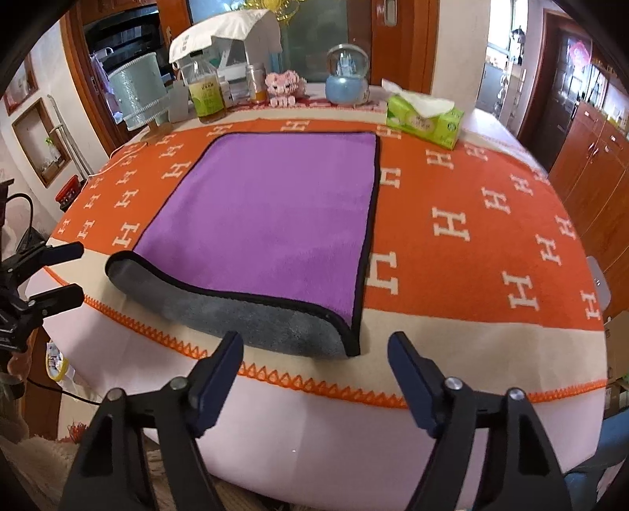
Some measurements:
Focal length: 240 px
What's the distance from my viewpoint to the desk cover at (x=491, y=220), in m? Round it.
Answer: 0.24 metres
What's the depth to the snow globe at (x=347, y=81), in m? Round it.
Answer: 0.40 metres
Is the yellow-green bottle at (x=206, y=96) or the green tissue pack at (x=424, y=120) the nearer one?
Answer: the green tissue pack
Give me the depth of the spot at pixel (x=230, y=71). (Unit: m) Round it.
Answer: 0.46 metres
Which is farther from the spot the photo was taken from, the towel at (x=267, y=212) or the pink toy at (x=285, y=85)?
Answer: the pink toy
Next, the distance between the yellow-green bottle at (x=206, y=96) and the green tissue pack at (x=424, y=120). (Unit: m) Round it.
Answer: 0.46 metres
